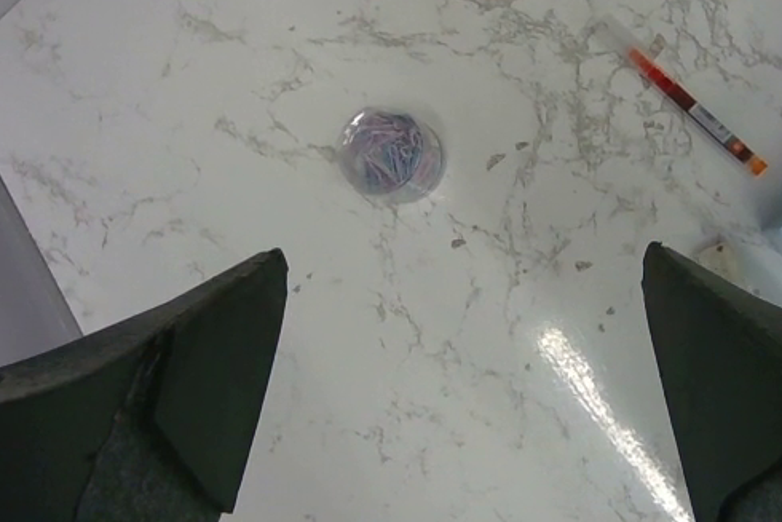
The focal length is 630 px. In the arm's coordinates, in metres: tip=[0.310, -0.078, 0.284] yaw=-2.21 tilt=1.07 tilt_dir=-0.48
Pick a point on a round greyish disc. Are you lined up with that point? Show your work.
Round greyish disc: at (391, 152)
Going straight down, the gripper lands at: (580, 277)
Offset right in the picture ≈ -0.113 m
Offset up in the picture ≈ 0.079 m
Picture right, in the arm's axes = (cos(yaw), sin(yaw)) = (cos(-2.21), sin(-2.21)) = (-0.597, -0.803)
Picture up, in the arm's axes = (-sin(yaw), cos(yaw)) = (0.803, -0.597)
Move = offset right × picture right + offset up × picture up = -0.113 × (-0.597, -0.803) + 0.079 × (0.803, -0.597) = (0.131, 0.044) m
New position = tip + move = (0.310, -0.078) + (0.131, 0.044) = (0.441, -0.034) m
Length of the move = √(0.131² + 0.044²) = 0.138 m
Lined up (within 0.02 m)? 0.138 ≥ 0.02, so no
